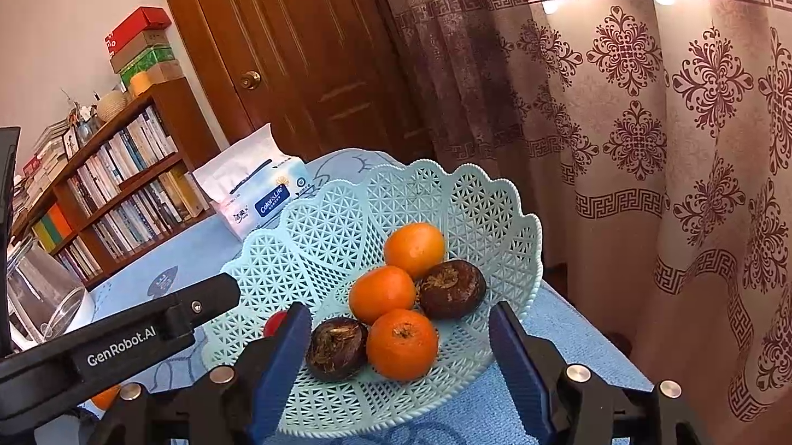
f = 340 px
For the brown fruit at (453, 288) to get to the pale blue lattice basket at (329, 238), it must be dragged across the image to the left.
the pale blue lattice basket at (329, 238) is the destination; in depth from the camera, the brown fruit at (453, 288) goes farther
